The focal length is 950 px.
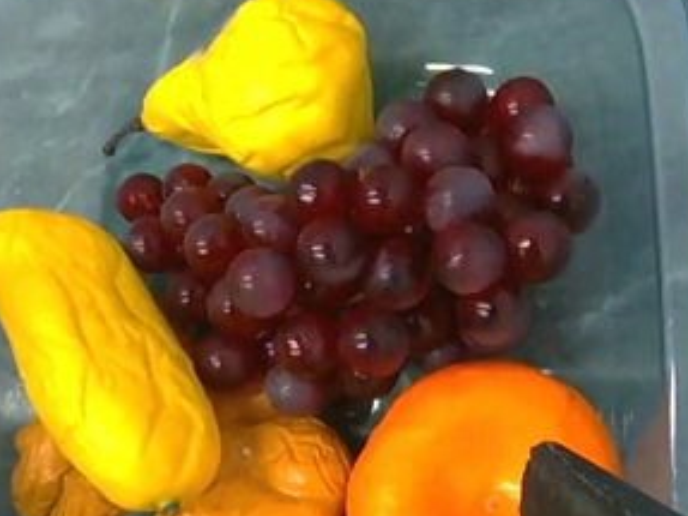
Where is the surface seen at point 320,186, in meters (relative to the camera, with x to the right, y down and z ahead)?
(-0.007, -0.021, 0.278)

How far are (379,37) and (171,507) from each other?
189mm

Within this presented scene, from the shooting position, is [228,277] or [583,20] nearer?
[228,277]

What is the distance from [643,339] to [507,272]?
0.074 meters

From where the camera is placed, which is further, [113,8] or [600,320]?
[113,8]

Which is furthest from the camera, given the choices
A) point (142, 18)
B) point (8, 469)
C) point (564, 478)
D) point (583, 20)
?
point (142, 18)

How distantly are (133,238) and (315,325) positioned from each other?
8.2 cm

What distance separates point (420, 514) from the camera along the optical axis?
0.860 ft

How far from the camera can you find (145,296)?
0.995 feet

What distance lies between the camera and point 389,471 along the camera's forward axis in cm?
26.8

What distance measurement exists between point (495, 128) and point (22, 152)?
0.662ft

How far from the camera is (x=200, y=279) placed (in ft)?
0.994

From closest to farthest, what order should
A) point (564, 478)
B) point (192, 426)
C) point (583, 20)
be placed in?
point (564, 478), point (192, 426), point (583, 20)

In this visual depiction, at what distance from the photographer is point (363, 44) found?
311mm

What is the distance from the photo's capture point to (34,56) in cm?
39.7

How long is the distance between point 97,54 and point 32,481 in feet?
0.578

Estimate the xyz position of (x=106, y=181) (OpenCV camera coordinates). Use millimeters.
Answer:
(-96, -31, 377)

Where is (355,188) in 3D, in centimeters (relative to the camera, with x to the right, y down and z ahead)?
(0.3, -2.0, 27.8)

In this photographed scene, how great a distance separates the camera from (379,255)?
27.4 cm

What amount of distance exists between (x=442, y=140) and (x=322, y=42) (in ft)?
0.169

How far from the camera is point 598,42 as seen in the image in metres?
0.338

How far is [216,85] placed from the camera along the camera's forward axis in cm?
31.1

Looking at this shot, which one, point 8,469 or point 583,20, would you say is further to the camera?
point 8,469
